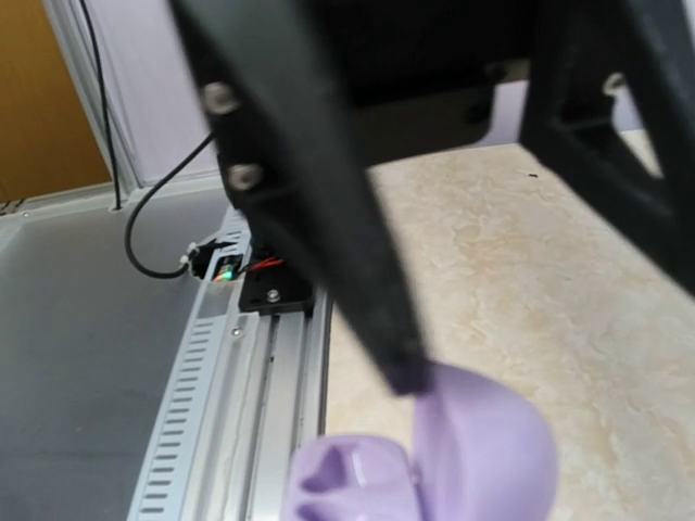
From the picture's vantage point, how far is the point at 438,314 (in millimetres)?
453

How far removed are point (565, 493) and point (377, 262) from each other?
11.95 inches

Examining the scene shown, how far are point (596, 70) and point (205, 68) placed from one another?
82mm

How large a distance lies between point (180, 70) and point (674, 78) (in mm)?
677

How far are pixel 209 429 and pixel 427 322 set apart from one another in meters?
0.191

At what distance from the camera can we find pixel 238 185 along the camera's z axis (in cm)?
11.8

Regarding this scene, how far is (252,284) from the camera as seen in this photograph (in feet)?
1.686

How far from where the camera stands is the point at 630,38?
84 mm

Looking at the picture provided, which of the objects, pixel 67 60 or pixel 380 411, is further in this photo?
pixel 67 60

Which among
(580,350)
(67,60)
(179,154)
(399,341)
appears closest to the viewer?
(399,341)

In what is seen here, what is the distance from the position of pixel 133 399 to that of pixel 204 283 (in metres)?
0.149

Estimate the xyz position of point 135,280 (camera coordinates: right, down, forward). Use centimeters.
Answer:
(-22.1, 2.1, 57.2)

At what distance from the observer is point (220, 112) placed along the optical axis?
0.344 ft

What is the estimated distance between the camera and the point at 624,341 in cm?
39.0

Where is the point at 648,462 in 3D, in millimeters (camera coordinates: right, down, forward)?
(191, 126, 308)

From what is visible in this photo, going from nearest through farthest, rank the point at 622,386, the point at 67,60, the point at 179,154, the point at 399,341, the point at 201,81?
the point at 399,341
the point at 201,81
the point at 622,386
the point at 67,60
the point at 179,154

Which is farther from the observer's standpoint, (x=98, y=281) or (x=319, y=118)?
(x=98, y=281)

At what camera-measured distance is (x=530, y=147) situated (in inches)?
5.36

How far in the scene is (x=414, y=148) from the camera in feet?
0.455

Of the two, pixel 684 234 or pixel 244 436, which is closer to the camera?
pixel 684 234

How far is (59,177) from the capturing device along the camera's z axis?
3.119 feet

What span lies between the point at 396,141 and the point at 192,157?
60.8 centimetres

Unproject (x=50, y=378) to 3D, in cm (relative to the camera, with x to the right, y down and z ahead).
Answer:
(-26.7, 10.8, 46.7)
